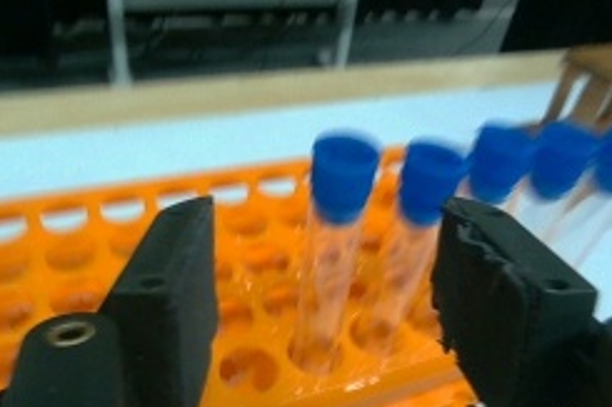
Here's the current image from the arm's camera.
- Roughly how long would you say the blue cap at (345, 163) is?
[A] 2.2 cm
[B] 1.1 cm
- [A]
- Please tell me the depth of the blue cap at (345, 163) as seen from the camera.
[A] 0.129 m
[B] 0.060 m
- [A]
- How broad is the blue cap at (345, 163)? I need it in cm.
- 1.5 cm
